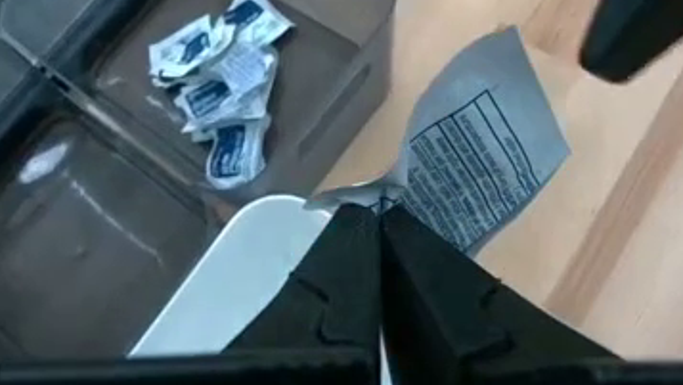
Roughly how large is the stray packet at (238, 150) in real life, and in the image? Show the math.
Real size ≈ 3.7 cm
Endpoints: (238, 123), (238, 184)
Apparent size = 184 - 123 = 61 px
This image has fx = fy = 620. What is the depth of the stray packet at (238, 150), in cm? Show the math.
Depth = focal length * real size / apparent size = 620 * 3.7 / 61 = 37.6 cm
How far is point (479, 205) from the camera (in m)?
0.112
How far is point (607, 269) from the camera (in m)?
0.306
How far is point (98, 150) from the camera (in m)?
0.389
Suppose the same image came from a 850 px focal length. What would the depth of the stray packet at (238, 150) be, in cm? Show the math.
Depth = focal length * real size / apparent size = 850 * 3.7 / 61 = 51.6 cm
